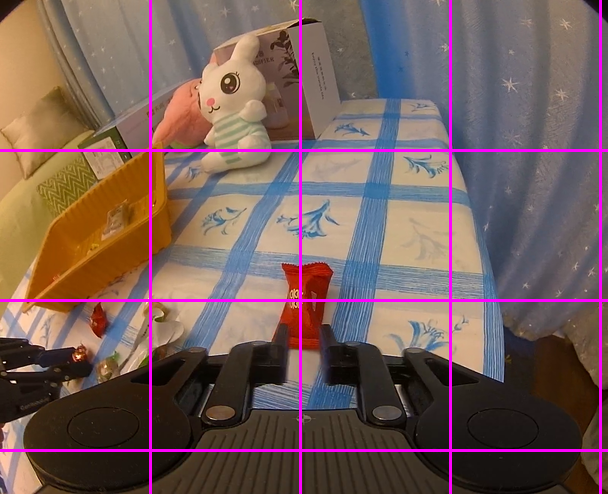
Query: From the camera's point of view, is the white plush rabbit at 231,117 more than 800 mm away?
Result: no
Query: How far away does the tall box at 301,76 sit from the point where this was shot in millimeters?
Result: approx. 334 mm
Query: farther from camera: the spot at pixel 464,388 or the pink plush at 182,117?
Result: the pink plush at 182,117
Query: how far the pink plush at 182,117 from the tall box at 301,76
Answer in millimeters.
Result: approx. 240 mm
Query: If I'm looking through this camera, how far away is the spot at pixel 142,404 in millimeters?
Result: approx. 55 mm
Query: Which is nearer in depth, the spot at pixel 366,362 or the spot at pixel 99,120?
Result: the spot at pixel 366,362
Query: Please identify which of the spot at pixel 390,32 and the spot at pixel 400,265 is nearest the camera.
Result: the spot at pixel 400,265
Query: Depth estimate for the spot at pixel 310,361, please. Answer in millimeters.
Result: approx. 197 mm
